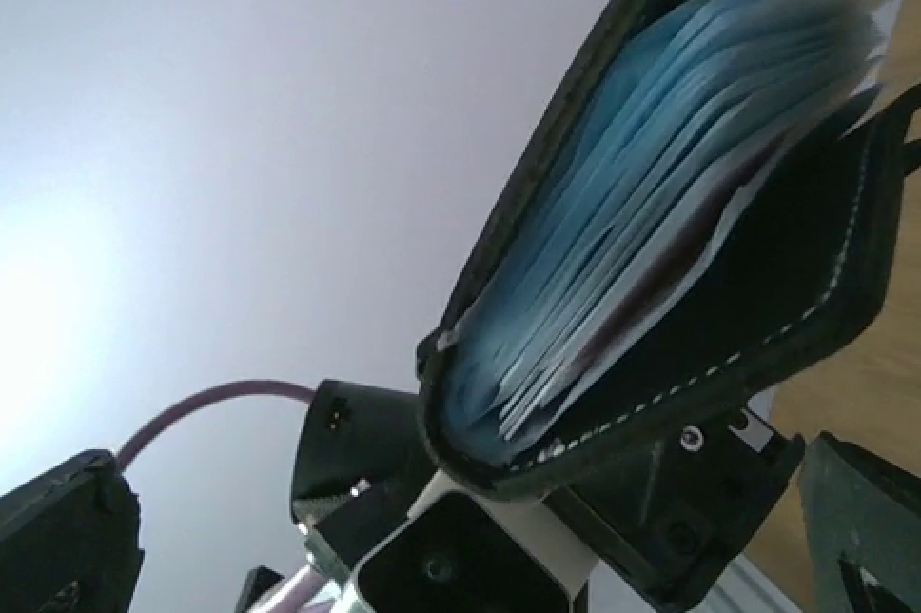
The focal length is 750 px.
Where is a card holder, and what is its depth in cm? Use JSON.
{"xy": [792, 286], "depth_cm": 7.5}
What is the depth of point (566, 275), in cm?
9.2
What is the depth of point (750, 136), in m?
0.08
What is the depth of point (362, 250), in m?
0.72
